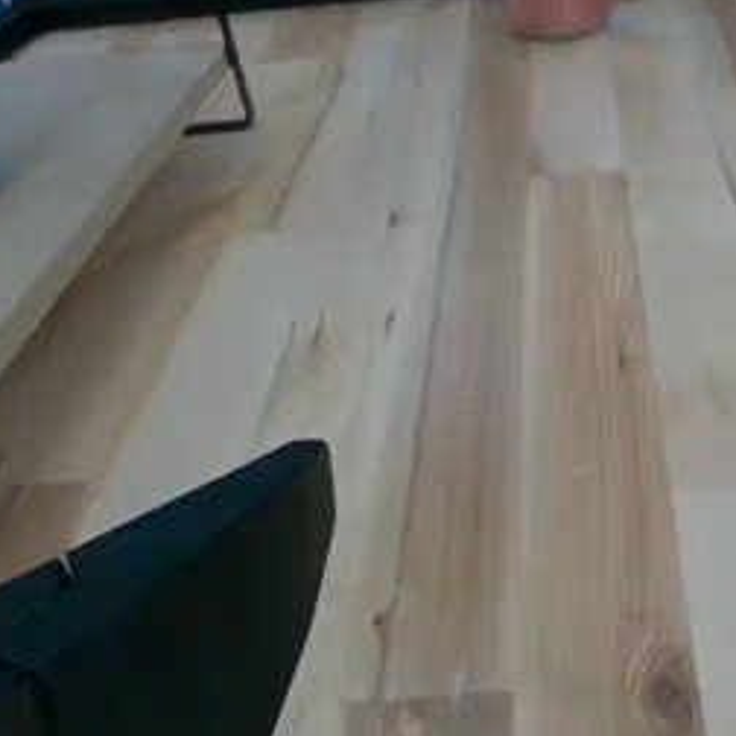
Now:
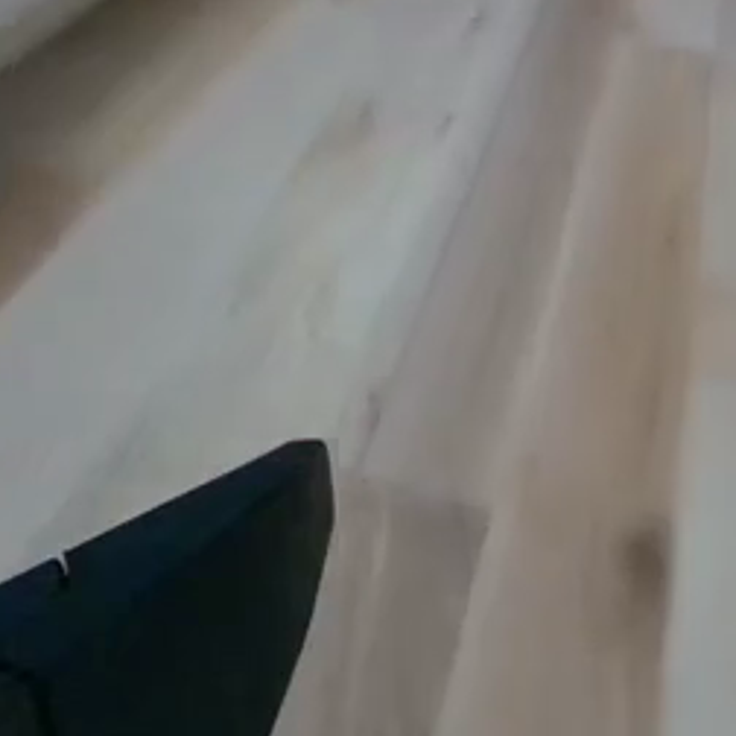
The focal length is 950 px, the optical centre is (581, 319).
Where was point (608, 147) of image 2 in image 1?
[545, 291]
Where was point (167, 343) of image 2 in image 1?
hidden
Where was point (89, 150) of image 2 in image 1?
[71, 457]
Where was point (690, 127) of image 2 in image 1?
[616, 245]
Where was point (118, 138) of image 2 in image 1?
[95, 436]
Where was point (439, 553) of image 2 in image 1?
out of view
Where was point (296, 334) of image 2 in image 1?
hidden
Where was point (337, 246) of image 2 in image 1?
hidden
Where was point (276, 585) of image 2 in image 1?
on the gripper
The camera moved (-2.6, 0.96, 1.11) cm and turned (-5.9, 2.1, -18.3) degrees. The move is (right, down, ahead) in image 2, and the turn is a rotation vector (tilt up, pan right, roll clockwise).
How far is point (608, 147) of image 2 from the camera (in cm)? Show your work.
Match in image 1: (545, 291)
Lens distortion: small
Without the rotation = (545, 291) rotated by (5.9, -2.1, 18.3) degrees = (537, 178)
Parallax in x = 537 - 608 = -71 px
Pixels from centre = 537 - 581 = -44 px
Depth = (focal length · move right - pixels from centre · move ahead) / parallax = (950 · (-2.6) - (-44) · 1.11) / (-71) = (-2470 - (-48.84)) / (-71) = -2421.16 / (-71) = 34.1 cm
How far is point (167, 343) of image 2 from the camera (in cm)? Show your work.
Match in image 1: hidden, so can't triangulate
Depth by eye ≈ 23.4 cm
